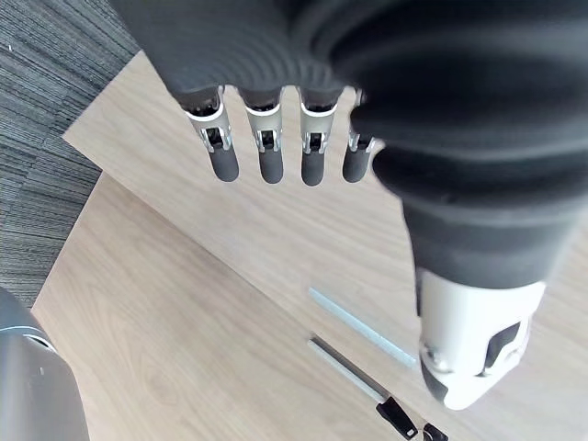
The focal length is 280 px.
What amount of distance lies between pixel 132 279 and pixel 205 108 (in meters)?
0.519

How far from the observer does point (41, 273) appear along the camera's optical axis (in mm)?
658

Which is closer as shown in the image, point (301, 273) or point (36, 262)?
point (301, 273)

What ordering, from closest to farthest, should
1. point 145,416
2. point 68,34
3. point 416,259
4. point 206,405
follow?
point 416,259, point 206,405, point 145,416, point 68,34

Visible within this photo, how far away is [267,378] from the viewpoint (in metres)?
0.384

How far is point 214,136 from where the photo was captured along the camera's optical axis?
0.459ft

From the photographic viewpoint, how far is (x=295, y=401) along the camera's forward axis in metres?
0.363

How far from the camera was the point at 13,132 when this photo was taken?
51.5 cm

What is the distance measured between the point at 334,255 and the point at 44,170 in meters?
0.646

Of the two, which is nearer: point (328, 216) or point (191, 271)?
point (328, 216)

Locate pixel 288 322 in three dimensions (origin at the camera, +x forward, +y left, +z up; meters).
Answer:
(0.386, 0.019, -0.131)

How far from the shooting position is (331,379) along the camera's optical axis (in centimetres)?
35.0

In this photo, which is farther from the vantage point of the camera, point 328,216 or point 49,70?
point 49,70

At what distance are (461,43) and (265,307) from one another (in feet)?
1.318

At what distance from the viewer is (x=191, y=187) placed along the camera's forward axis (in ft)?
1.301

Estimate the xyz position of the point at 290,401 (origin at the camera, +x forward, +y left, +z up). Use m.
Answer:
(0.365, 0.015, -0.225)

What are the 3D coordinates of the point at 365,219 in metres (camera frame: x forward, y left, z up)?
(0.321, -0.073, 0.011)

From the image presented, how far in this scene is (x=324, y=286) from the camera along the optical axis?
1.045 ft

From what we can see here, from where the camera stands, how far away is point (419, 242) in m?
0.067

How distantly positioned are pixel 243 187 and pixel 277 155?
0.220 metres

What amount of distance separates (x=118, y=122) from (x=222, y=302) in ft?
1.109

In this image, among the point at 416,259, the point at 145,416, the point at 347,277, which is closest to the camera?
the point at 416,259

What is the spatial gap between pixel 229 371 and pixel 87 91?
0.618 m
